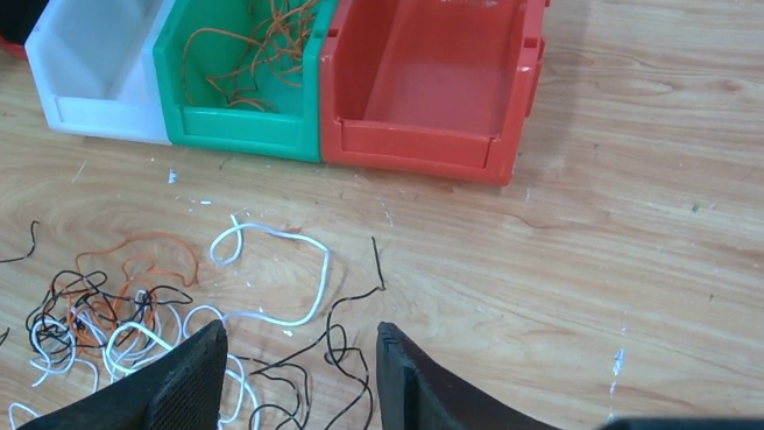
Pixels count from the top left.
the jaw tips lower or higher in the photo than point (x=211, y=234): lower
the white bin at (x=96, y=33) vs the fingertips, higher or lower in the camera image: higher
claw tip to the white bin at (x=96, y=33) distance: 40 cm
